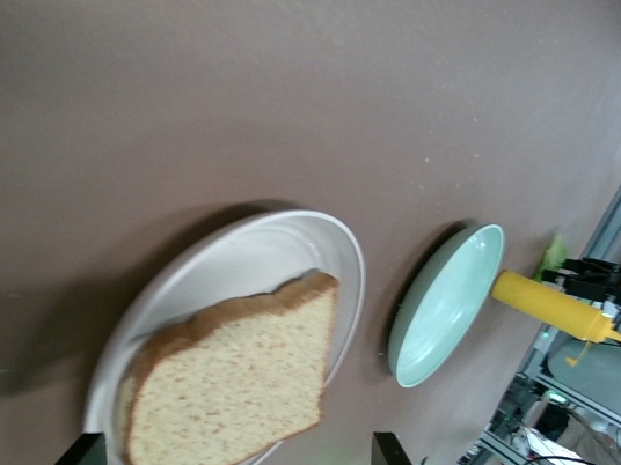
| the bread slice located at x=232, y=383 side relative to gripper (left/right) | Left |
